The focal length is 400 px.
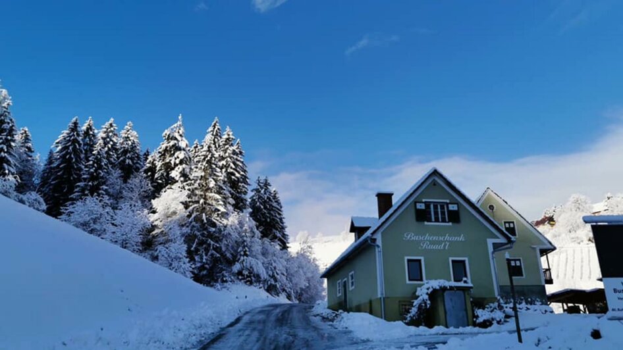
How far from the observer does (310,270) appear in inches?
2375

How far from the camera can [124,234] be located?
116 ft

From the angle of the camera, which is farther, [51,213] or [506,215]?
[51,213]

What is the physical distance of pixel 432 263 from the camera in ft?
74.2

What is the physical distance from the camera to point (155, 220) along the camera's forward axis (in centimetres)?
3759

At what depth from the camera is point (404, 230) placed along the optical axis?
22984 millimetres

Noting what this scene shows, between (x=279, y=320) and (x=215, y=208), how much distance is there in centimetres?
2147

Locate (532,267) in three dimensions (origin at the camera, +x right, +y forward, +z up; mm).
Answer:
(17191, 31359, -7199)

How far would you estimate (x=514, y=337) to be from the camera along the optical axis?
977 centimetres

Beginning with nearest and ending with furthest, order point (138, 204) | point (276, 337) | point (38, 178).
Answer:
point (276, 337) < point (138, 204) < point (38, 178)

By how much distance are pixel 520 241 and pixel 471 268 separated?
39.8ft

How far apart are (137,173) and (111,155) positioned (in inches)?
155

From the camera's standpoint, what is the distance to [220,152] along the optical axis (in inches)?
1836

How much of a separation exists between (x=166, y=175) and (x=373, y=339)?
36918 millimetres

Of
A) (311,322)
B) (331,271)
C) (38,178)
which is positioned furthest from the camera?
(38,178)

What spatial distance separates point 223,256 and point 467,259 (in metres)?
24.5

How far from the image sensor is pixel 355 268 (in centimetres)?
2664

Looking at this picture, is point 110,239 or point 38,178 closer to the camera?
point 110,239

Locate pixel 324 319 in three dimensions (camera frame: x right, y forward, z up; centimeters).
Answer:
(68, 2147, -770)

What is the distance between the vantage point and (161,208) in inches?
1478

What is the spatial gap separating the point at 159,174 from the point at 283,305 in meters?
23.3

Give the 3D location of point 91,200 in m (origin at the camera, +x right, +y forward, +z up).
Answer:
(-20.07, 36.72, -2.31)

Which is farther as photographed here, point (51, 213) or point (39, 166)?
point (39, 166)
